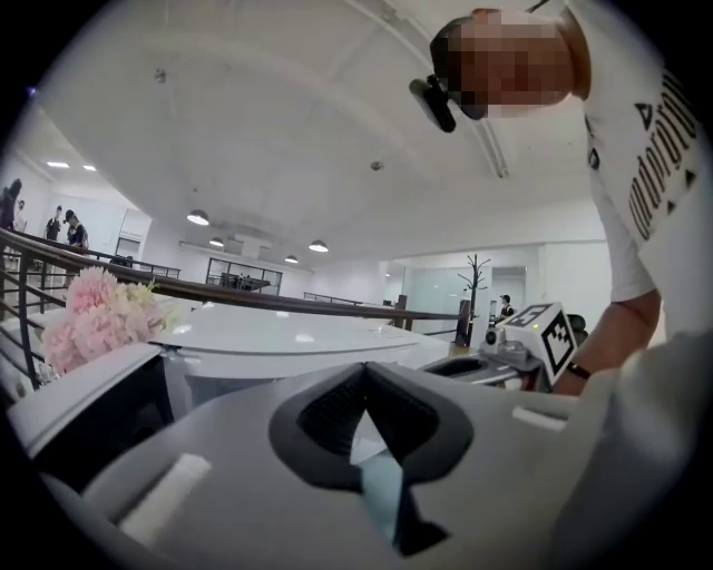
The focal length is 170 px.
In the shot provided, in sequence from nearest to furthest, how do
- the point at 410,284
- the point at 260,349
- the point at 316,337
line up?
the point at 260,349
the point at 316,337
the point at 410,284

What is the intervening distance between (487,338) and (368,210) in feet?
16.239

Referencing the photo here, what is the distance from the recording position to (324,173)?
10.632 ft

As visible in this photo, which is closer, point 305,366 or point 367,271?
point 305,366

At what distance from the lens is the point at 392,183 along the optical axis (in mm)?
3304

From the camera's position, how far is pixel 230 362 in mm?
123

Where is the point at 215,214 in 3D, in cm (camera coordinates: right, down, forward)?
(-517.1, -242.0, 467.6)

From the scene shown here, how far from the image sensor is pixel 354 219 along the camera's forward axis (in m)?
5.146

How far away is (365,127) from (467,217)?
230.2 centimetres

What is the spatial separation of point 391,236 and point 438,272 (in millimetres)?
1843

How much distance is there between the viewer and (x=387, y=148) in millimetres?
2419

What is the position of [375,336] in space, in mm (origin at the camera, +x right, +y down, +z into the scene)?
(28, 97, 285)

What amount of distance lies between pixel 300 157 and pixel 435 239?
3.173 meters

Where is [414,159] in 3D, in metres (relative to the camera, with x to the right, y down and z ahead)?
(0.986, -2.187, 2.534)

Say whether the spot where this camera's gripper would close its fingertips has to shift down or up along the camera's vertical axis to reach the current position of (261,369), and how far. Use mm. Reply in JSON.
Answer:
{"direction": "down", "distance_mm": 33}

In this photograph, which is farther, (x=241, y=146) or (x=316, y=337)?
(x=241, y=146)

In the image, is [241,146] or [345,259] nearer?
[241,146]

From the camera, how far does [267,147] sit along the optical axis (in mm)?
2488

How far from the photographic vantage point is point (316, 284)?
605.2 centimetres

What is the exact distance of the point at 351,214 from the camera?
485.4 centimetres

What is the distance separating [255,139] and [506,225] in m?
4.623

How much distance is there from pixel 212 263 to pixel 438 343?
23.939 feet

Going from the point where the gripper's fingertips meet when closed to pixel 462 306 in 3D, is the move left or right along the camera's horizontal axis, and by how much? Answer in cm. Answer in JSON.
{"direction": "right", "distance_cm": 172.8}

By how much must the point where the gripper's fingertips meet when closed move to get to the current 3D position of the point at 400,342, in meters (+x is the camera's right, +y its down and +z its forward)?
(0.061, 0.050, 0.161)

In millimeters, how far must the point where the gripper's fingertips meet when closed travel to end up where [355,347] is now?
105

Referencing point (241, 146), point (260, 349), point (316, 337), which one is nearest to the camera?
point (260, 349)

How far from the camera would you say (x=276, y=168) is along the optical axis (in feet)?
10.167
